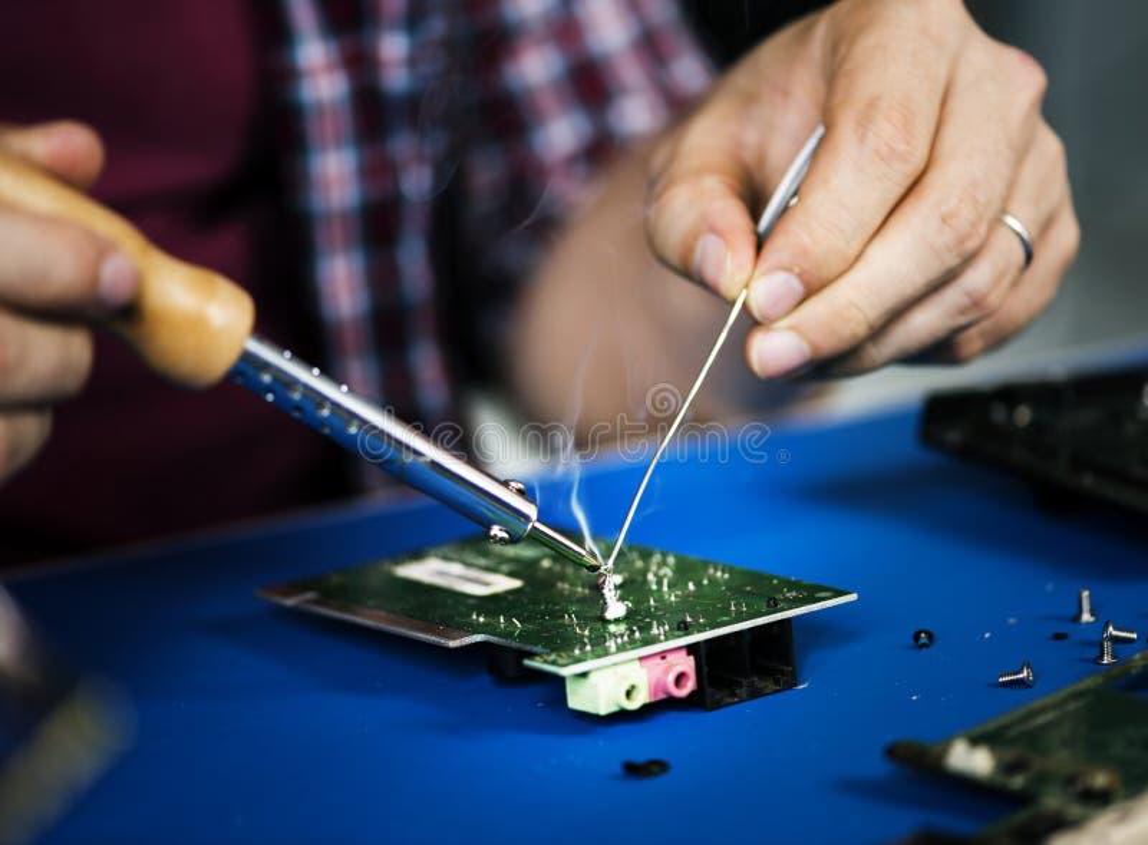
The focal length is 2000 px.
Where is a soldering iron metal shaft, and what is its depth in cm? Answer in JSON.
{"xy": [398, 448], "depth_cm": 48.7}
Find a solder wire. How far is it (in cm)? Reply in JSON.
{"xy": [734, 314], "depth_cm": 54.0}
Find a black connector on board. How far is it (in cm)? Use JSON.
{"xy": [745, 664], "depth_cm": 48.4}
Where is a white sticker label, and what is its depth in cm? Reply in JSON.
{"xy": [457, 577], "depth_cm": 54.9}
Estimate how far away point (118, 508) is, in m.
0.75
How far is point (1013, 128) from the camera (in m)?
0.56
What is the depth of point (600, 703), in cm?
46.9
